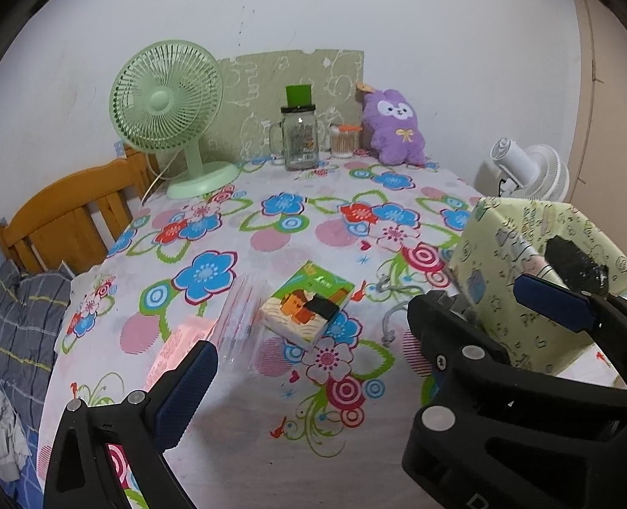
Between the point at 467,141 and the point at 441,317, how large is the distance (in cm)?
84.1

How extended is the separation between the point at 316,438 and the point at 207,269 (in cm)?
22.4

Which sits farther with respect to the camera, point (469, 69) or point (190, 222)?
point (469, 69)

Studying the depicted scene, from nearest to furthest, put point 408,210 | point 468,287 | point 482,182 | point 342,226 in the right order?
point 468,287
point 342,226
point 408,210
point 482,182

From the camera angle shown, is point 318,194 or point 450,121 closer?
point 318,194

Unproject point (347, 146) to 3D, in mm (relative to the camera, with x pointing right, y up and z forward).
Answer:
(80, 258, 573)

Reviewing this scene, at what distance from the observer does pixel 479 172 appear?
74.7cm

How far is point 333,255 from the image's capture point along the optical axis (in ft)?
0.974

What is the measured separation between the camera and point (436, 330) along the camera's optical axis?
7.9 centimetres

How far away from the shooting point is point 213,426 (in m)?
0.149

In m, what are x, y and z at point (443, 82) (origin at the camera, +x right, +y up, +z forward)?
(0.364, 0.504, 0.551)

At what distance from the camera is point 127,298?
10.16 inches

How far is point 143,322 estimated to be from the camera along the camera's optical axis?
9.02 inches

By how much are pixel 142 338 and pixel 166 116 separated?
34.5 centimetres

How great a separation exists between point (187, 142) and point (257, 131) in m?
0.231

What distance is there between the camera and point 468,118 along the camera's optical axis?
623 mm

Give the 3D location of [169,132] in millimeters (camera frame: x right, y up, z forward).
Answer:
(-250, 214, 362)

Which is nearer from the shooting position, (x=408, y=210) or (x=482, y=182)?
(x=408, y=210)

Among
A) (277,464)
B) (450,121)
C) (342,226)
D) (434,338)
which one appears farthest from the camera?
(450,121)

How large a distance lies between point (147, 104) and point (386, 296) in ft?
1.489

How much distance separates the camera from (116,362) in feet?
0.613

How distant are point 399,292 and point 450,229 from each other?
0.507 ft

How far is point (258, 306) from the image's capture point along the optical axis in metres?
0.219
